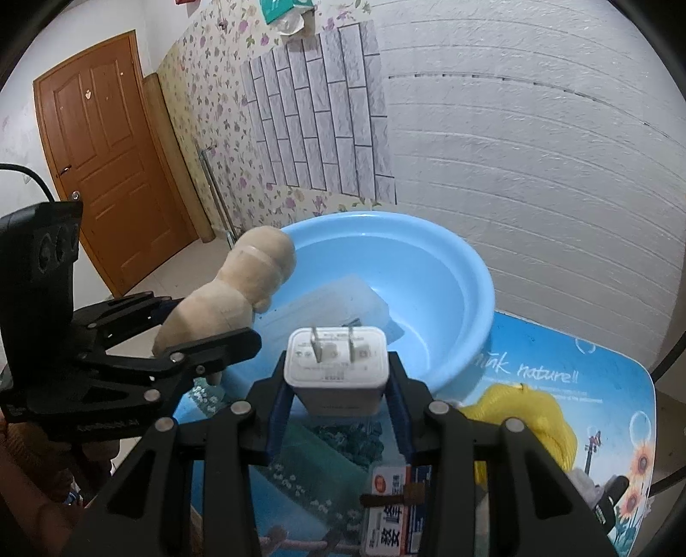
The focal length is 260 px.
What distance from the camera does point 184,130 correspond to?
4.236 ft

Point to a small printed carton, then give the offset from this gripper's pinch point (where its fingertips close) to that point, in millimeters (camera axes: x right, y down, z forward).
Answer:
[394, 510], offset (34, 108, -5)

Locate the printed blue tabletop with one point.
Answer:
[578,386]

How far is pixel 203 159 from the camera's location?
3.397ft

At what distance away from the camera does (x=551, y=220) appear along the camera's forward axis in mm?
490

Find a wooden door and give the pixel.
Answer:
(112,172)

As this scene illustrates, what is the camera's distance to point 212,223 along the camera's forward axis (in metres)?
1.836

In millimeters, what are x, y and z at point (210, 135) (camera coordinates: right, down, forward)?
(-728, -862, 1154)

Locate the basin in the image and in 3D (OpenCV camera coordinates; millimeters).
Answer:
(454, 274), at (108, -14, 233)

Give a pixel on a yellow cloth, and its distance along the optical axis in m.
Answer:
(531, 416), 0.126 m

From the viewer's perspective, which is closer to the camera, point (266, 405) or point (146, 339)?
point (266, 405)

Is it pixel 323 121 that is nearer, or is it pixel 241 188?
pixel 323 121

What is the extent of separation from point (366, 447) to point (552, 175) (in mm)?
664

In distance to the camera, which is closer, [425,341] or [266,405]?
[266,405]

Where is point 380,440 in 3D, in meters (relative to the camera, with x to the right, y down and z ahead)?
(0.033, 0.127, 0.193)

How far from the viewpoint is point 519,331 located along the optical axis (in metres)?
0.249

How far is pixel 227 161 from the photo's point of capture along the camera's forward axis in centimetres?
121.6

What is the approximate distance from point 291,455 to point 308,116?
92.8 cm

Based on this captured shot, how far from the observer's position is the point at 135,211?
1452 mm

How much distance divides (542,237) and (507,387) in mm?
574

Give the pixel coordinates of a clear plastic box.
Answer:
[326, 309]

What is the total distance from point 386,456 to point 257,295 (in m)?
0.161

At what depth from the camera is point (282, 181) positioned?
3.457ft
